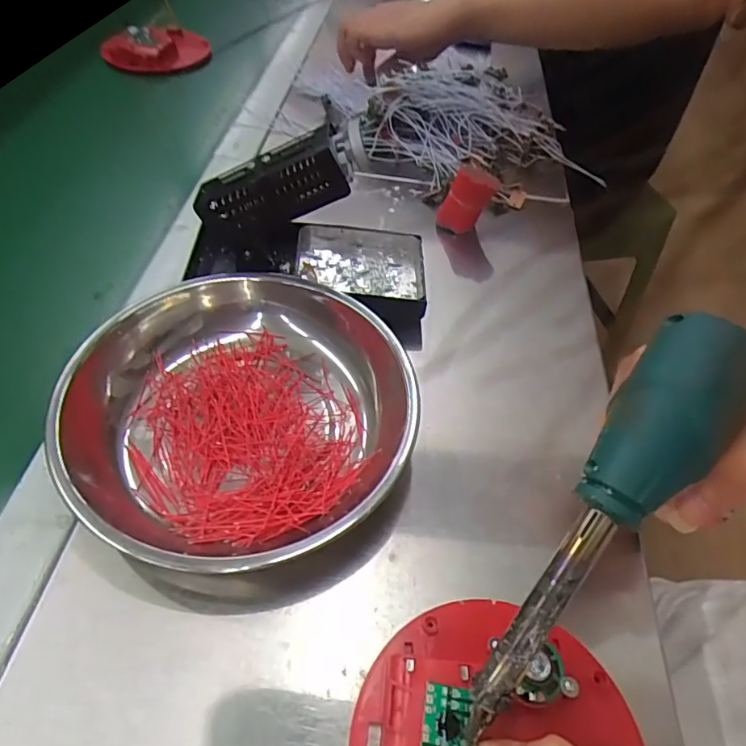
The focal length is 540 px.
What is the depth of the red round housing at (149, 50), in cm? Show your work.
Edges: (99, 50), (211, 50)
True span ≈ 13.1 cm
Span in the image = 211 - 99 = 112 px
Depth = focal length · true span / span in the image = 540 · 13.1 / 112 = 63.2 cm
